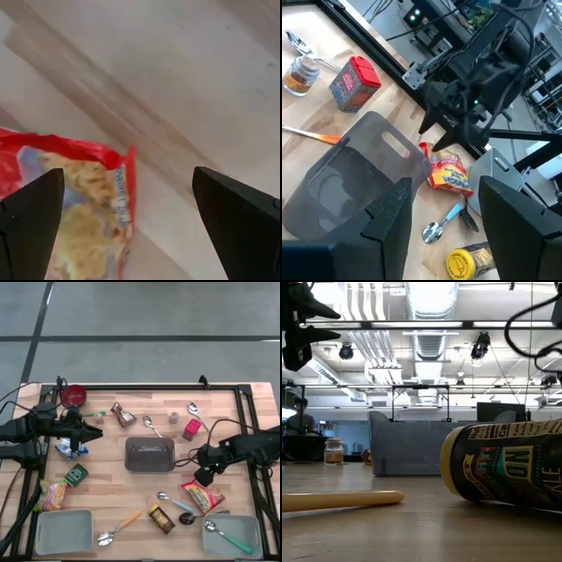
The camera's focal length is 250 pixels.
[request] Give the depth of point (140, 159) relative to the camera. Tell me briefly.
[reply] In camera coordinates, point (140, 159) has a depth of 0.140 metres.
[request] I want to know how far the red noodle packet located at (88, 208) is from the camera. Use a full sentence.
[reply] Relative to the camera, the red noodle packet located at (88, 208) sits at a depth of 0.115 metres.
[request] please estimate depth for point (57, 46)
Tell me briefly.
[reply] Along the camera's viewing axis, point (57, 46) is 0.126 metres out.
[request] Distance of point (152, 87) from the lens? Tell me briefly.
[reply] From the lens, point (152, 87) is about 0.128 metres away.
